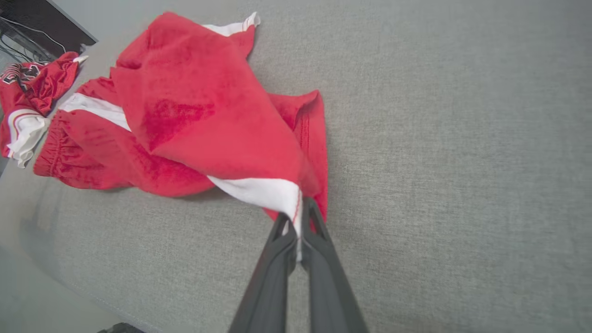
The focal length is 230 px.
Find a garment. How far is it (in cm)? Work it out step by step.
Pixel: (194, 120)
Edge pixels: (178, 196), (206, 26)
Apparent span = √((206 - 178)² + (196 - 26)²) = 172 px
Actual span ≈ 13.7 cm
Depth = focal length × actual span / apparent span = 230 × 13.7 / 172 = 18.3 cm
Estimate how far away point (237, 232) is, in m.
0.17
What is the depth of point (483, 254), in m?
0.11
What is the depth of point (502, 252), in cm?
11.1
